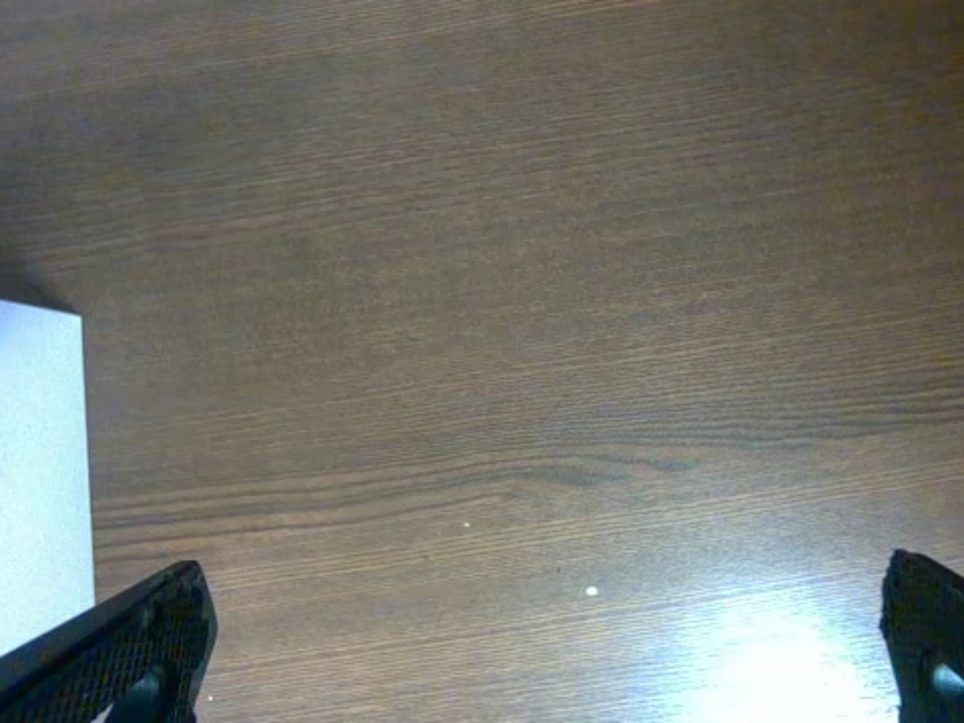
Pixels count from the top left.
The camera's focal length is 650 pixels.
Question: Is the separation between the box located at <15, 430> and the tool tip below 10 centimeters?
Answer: no

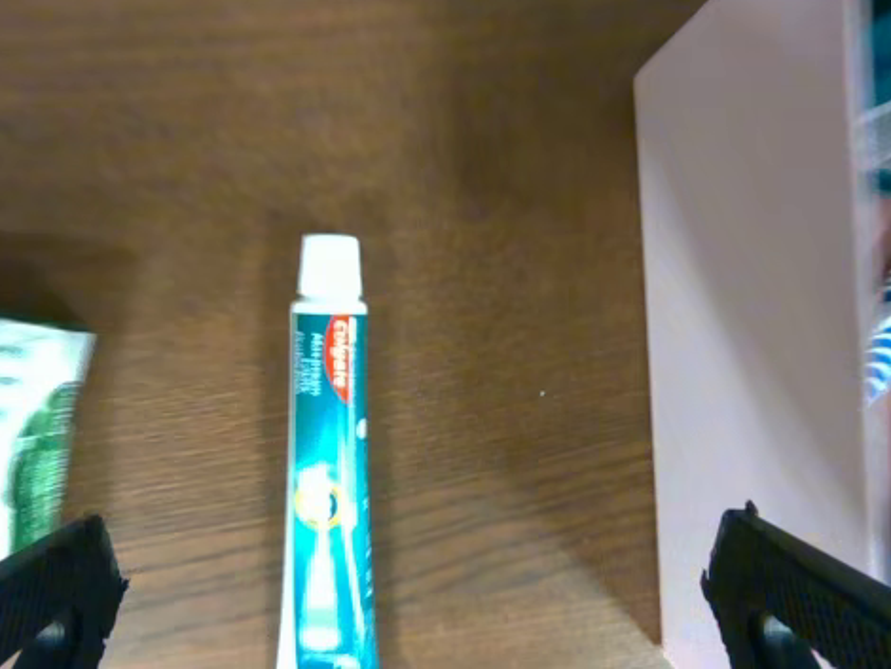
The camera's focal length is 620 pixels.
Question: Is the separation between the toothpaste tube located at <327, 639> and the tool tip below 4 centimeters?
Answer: no

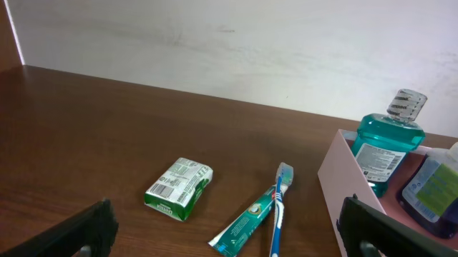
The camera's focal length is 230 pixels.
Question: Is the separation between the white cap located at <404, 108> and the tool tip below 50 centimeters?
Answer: yes

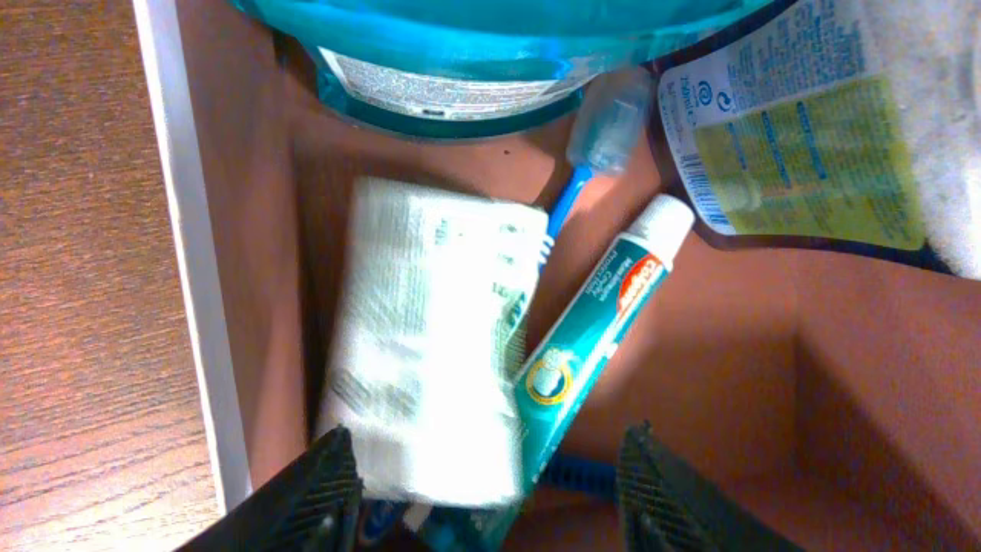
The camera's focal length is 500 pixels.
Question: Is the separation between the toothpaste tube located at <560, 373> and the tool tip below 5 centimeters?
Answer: no

